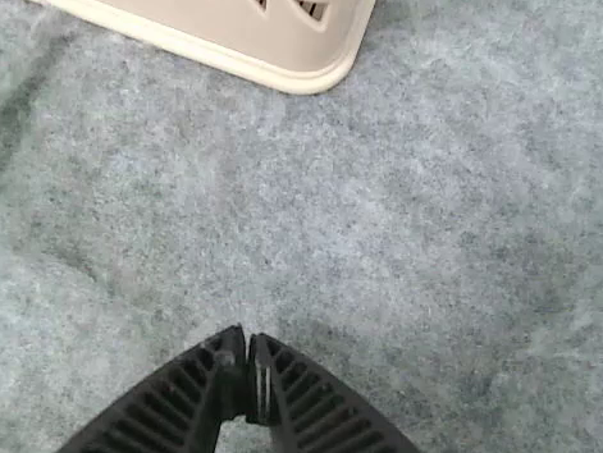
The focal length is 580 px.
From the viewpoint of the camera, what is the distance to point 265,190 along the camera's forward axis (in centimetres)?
17.3

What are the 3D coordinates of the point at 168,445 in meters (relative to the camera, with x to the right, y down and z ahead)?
(-0.021, 0.034, 0.089)

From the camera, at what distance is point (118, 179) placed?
0.169 metres

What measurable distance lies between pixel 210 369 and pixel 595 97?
0.158 m

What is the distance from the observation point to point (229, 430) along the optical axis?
0.485 ft

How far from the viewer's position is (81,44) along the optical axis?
18.3 centimetres

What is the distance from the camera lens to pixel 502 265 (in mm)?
173

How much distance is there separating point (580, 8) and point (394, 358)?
0.470 feet

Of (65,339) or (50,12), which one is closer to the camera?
(65,339)

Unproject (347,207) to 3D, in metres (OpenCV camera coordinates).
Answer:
(0.014, -0.006, 0.175)

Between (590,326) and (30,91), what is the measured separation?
179 millimetres

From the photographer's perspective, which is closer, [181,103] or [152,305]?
[152,305]

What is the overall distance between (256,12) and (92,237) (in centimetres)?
7.8

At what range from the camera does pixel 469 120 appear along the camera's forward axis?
18.9 centimetres

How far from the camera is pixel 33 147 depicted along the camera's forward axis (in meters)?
0.169

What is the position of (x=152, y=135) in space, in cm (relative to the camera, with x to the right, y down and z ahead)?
(-4.5, -2.8, 17.5)

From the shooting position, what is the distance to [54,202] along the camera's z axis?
0.164 m

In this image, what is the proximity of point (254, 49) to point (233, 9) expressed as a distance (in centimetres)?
1.5

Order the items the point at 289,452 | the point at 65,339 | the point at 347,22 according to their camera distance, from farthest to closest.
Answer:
the point at 347,22
the point at 65,339
the point at 289,452

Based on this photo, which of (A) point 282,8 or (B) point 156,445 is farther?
(A) point 282,8

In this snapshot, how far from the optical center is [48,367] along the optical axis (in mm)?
148

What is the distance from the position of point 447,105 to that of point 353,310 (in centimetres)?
7.6

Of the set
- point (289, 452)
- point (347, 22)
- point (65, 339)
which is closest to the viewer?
point (289, 452)
